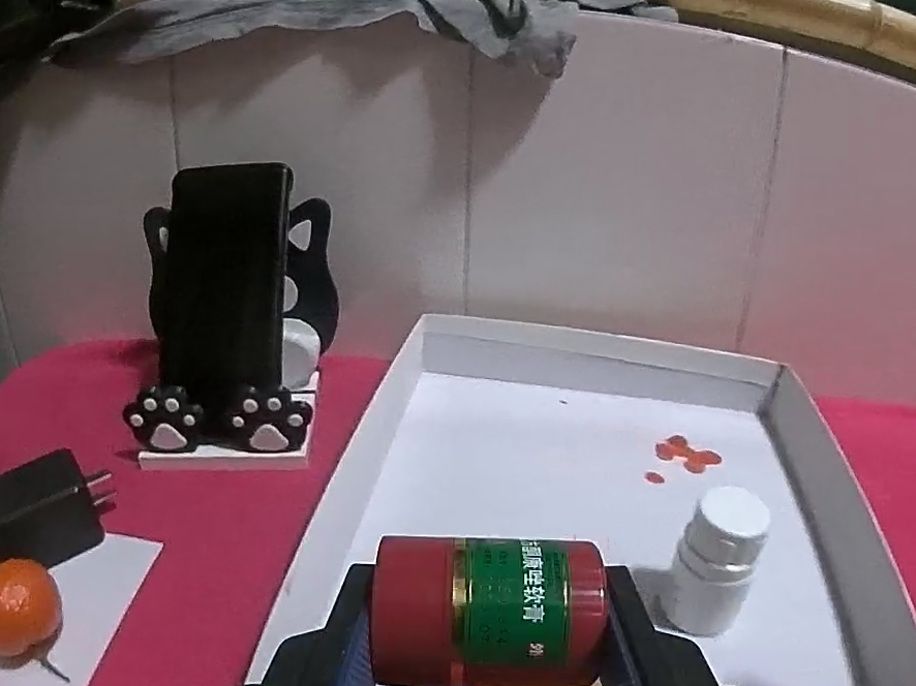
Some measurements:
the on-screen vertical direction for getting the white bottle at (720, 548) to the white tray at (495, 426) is up
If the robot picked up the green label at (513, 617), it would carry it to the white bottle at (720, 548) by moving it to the right in the frame.
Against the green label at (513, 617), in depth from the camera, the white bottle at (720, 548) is farther.
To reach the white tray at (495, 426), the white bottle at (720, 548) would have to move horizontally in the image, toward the left.
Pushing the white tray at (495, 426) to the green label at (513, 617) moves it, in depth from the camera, closer
